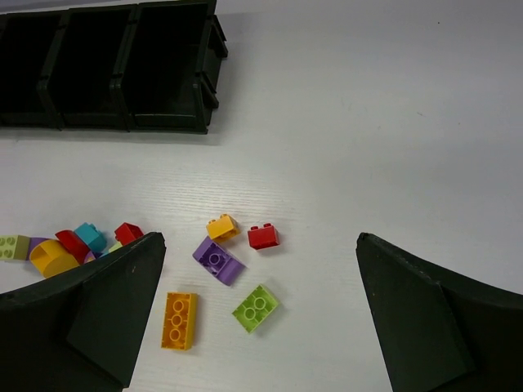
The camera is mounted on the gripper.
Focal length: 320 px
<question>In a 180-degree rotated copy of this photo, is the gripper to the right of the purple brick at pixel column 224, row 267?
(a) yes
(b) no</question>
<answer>b</answer>
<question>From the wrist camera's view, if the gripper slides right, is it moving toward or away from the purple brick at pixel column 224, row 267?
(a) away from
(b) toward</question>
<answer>a</answer>
